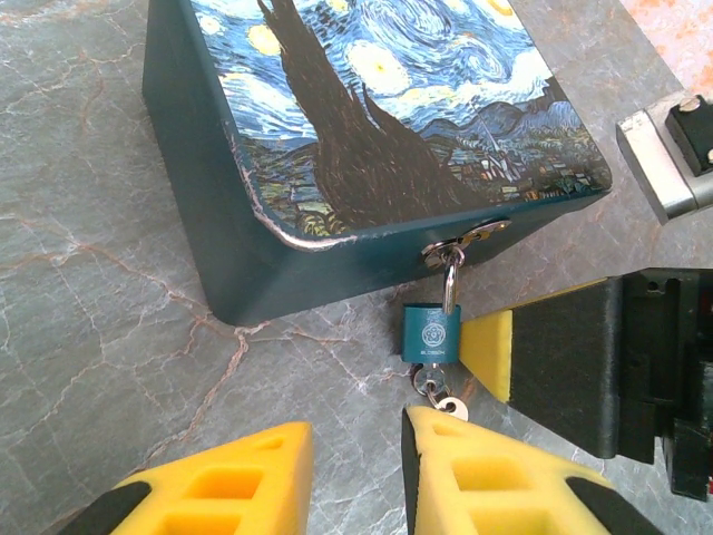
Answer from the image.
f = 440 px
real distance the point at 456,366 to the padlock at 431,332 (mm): 36
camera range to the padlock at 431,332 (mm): 182
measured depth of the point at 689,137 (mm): 142
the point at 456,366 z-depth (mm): 207
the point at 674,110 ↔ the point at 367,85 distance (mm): 102
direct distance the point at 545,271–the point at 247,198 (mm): 218
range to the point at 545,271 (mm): 268
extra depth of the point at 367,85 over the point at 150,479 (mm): 75
